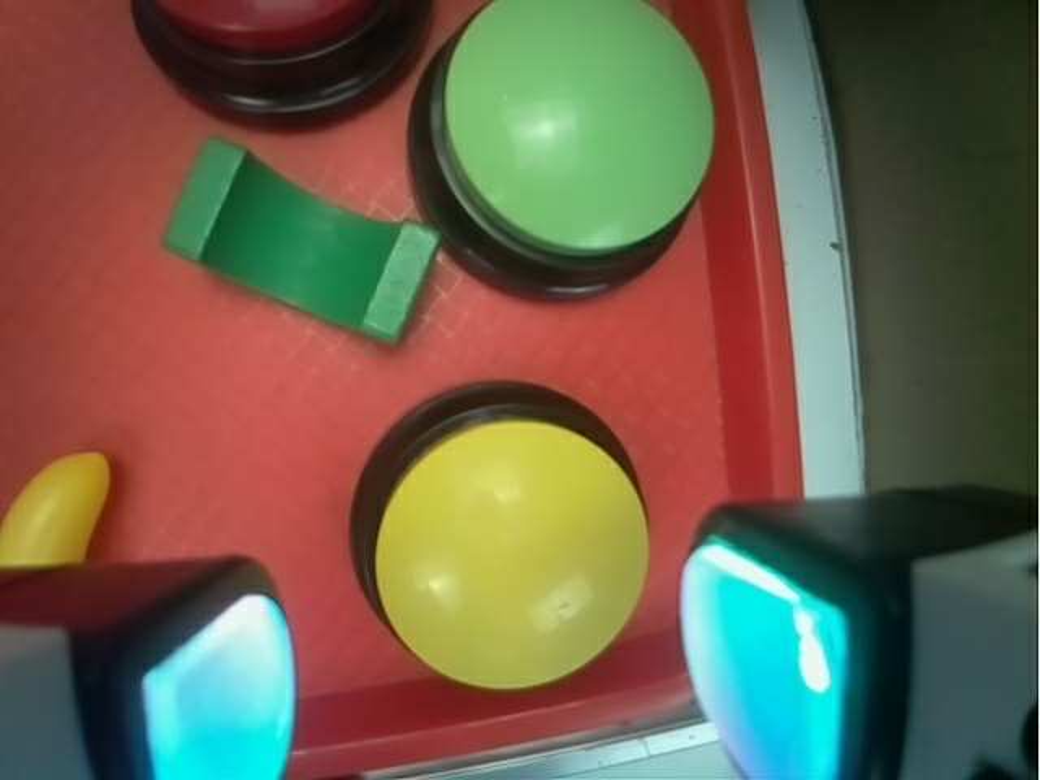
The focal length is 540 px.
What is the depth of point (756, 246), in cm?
15.9
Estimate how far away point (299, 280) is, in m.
0.143
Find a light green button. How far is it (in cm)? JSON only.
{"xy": [577, 125], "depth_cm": 12.8}
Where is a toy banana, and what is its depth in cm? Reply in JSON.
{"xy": [57, 504], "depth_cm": 13.6}
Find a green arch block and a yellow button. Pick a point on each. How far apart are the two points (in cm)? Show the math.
Green arch block: at (299, 242), depth: about 14.3 cm
Yellow button: at (509, 553), depth: about 13.2 cm
Offset in the image plane: about 9.8 cm
Depth offset = 14.3 - 13.2 = 1.1 cm
Straight-line distance = sqrt(offset in the image plane^2 + depth offset^2) = sqrt(9.8^2 + 1.1^2) = 9.9 cm
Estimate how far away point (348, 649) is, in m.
0.164
